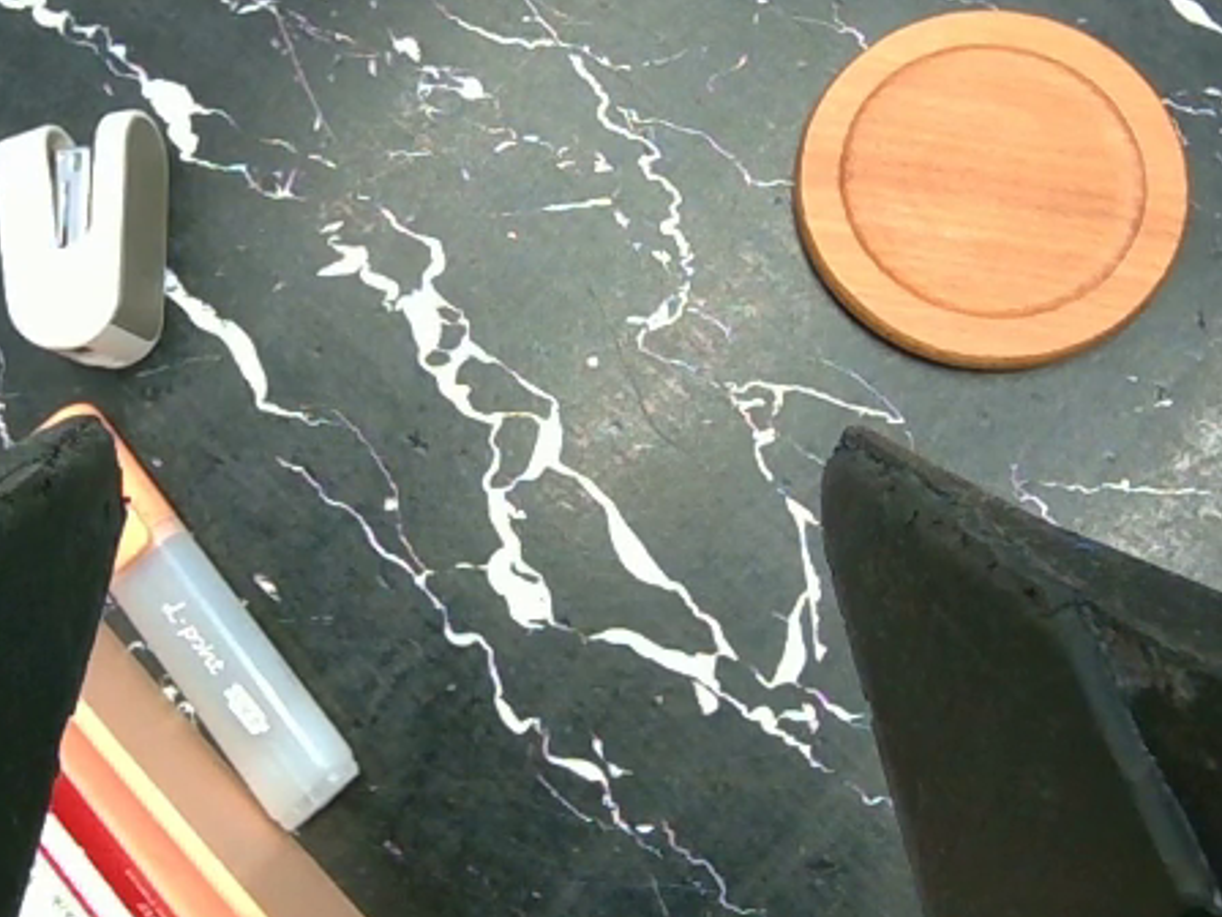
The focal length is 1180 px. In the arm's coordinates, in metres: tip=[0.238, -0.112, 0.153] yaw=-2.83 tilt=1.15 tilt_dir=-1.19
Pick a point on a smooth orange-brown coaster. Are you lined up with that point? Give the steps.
Smooth orange-brown coaster: at (994, 184)
Going straight down, the gripper lands at: (563, 531)
Gap right in the picture: about 0.105 m
Gap up in the picture: about 0.079 m
Picture right, in the arm's axes = (cos(yaw), sin(yaw)) = (cos(-2.83), sin(-2.83)) = (-0.952, -0.307)
Picture up, in the arm's axes = (-sin(yaw), cos(yaw)) = (0.307, -0.952)
Move = gap right * picture right + gap up * picture up = 0.105 * (-0.952, -0.307) + 0.079 * (0.307, -0.952) = (-0.076, -0.107) m
New position = tip + move = (0.238, -0.112) + (-0.076, -0.107) = (0.162, -0.219) m
Length of the move = sqrt((-0.076)^2 + (-0.107)^2) = 0.131 m
Lined up (within 0.02 m)? 0.131 >= 0.02, so no
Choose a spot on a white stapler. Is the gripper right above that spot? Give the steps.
White stapler: at (77, 195)
Going straight down, the gripper lands at: (563, 531)
Gap right in the picture: about -0.123 m
Gap up in the picture: about 0.085 m
Picture right, in the arm's axes = (cos(yaw), sin(yaw)) = (cos(-2.83), sin(-2.83)) = (-0.952, -0.307)
Picture up, in the arm's axes = (-sin(yaw), cos(yaw)) = (0.307, -0.952)
Move = gap right * picture right + gap up * picture up = -0.123 * (-0.952, -0.307) + 0.085 * (0.307, -0.952) = (0.143, -0.043) m
New position = tip + move = (0.238, -0.112) + (0.143, -0.043) = (0.381, -0.155) m
Length of the move = sqrt(0.143^2 + (-0.043)^2) = 0.149 m
Lined up (within 0.02 m)? 0.149 >= 0.02, so no
